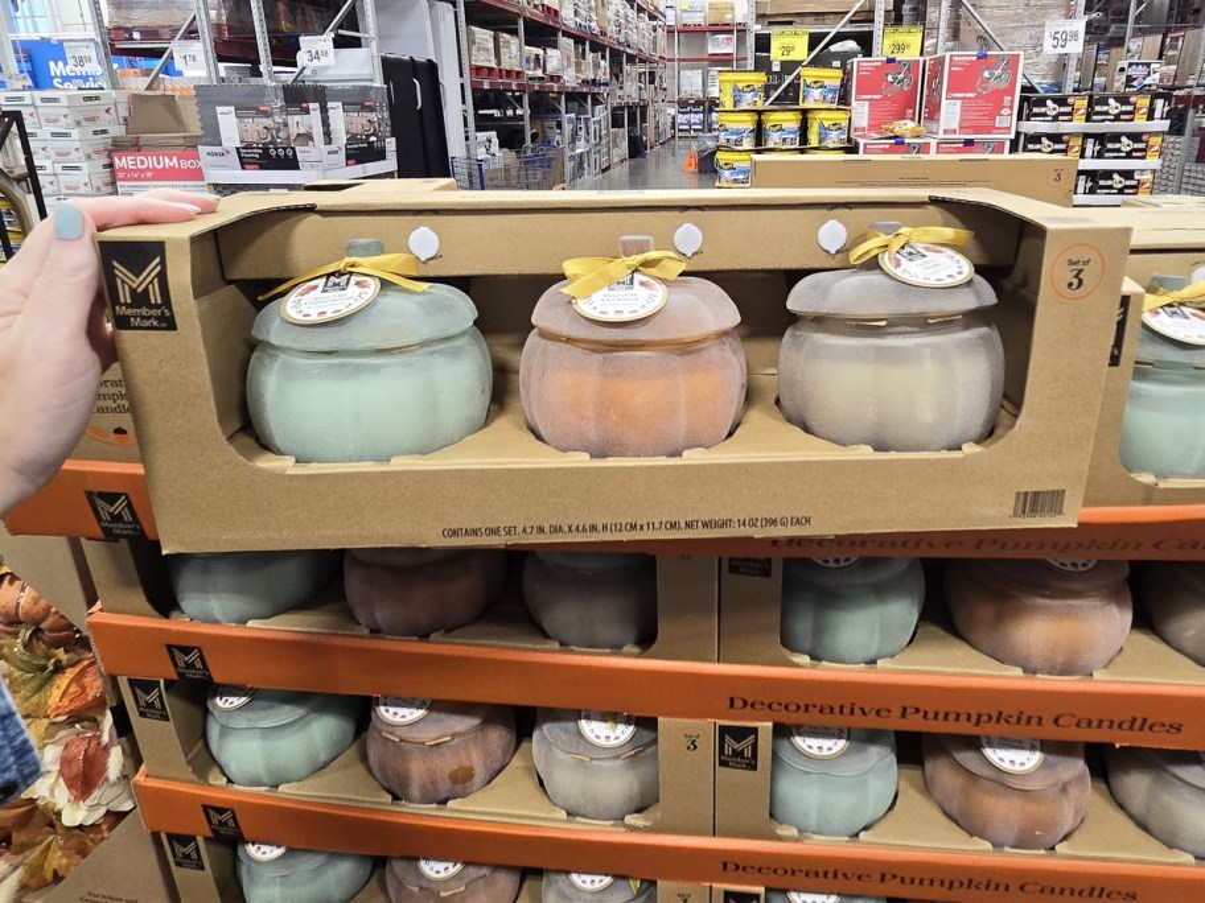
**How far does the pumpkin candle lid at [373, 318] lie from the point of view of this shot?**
Looking through the camera, the pumpkin candle lid at [373, 318] is about 526 millimetres away.

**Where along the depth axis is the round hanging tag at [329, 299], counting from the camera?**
The camera depth at the round hanging tag at [329, 299] is 529 millimetres.

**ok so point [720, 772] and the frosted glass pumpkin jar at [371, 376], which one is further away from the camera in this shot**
From the camera's viewpoint, the farther of point [720, 772] and the frosted glass pumpkin jar at [371, 376] is point [720, 772].

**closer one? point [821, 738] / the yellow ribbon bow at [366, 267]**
Out of point [821, 738] and the yellow ribbon bow at [366, 267], closest to the camera is the yellow ribbon bow at [366, 267].

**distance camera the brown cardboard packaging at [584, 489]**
From the viewpoint of this photo, the brown cardboard packaging at [584, 489] is 492 millimetres away.

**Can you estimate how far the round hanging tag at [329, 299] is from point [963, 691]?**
The straight-line distance between point [963, 691] and the round hanging tag at [329, 299] is 395 millimetres.

